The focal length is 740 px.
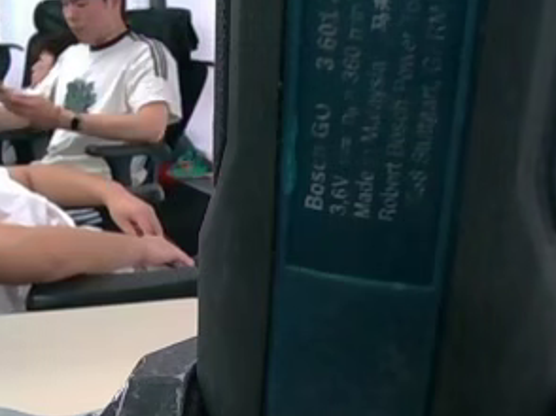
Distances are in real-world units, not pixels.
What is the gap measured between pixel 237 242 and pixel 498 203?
0.072 feet

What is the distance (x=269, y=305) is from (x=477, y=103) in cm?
2.4

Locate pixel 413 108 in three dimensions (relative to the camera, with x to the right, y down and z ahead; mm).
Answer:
(10, -7, 57)

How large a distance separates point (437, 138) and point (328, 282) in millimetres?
14

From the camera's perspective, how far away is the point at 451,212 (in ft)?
0.189

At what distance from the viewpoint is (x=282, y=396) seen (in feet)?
0.212

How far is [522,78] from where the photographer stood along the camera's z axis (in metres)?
0.057

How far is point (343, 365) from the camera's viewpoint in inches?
2.44

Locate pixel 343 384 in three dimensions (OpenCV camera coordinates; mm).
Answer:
(6, 15, 62)

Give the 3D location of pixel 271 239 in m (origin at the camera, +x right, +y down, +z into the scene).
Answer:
(0.000, 0.003, 0.062)

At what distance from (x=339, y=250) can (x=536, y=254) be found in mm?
16

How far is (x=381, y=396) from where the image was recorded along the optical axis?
0.062 meters

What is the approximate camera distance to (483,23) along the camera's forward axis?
2.20 inches

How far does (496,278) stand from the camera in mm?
59

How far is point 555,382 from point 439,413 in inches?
0.54

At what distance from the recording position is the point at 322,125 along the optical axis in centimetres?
5.9

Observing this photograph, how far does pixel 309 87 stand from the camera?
2.34 inches

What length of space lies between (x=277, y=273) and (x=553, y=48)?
28mm
